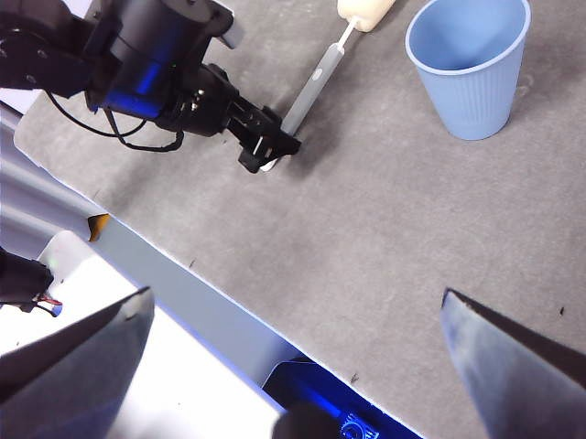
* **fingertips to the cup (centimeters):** 30.1
